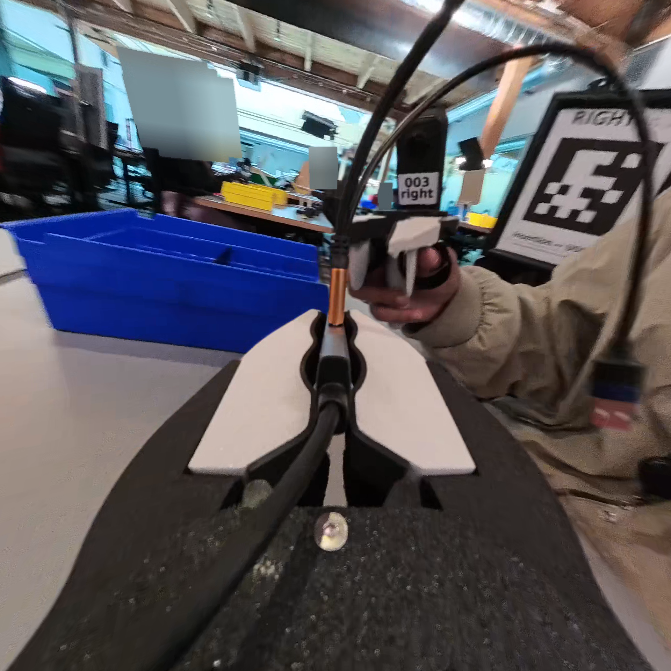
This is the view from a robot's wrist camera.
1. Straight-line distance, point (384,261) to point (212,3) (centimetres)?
728.2
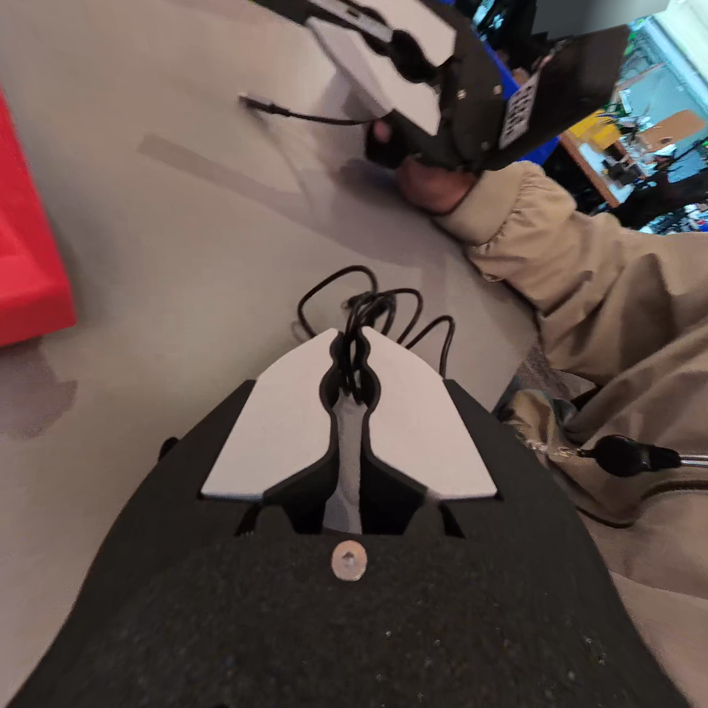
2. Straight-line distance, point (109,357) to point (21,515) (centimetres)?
6.3
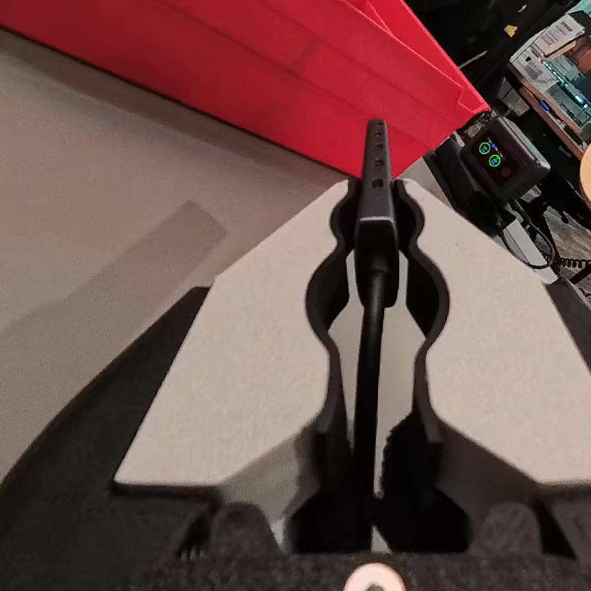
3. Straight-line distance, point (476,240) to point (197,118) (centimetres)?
24.2
